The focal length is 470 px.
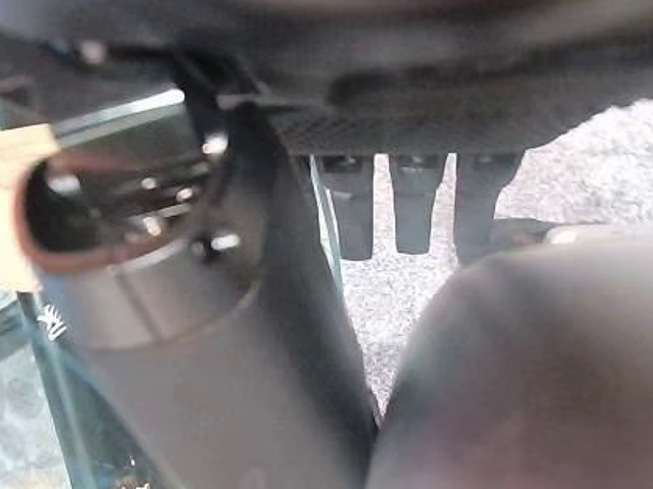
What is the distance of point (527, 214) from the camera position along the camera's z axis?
22.78 inches

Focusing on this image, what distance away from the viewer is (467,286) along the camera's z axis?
0.13 m

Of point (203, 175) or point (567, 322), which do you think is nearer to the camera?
point (203, 175)

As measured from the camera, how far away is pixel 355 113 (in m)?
0.07

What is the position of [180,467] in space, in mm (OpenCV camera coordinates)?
(-22, 34, 73)

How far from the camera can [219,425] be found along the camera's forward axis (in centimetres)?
6.9

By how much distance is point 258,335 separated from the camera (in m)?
0.07

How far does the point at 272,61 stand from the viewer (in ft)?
0.19

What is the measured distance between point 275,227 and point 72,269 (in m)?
0.02

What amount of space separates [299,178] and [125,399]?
0.04m

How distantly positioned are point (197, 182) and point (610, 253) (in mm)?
107

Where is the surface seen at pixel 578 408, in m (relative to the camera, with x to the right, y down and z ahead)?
(0.049, 0.032, 0.086)

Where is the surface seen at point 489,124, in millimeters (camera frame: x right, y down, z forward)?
(23, -17, 67)

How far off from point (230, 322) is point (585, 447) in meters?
0.06

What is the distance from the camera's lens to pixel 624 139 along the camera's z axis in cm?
53.0

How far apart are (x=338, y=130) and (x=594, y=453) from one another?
0.213 feet

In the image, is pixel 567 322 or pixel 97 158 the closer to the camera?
pixel 97 158

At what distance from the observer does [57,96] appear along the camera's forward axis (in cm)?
6.1

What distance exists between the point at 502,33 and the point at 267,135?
3.2 centimetres

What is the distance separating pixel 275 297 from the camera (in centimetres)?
6.6

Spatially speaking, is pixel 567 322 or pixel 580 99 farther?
pixel 567 322
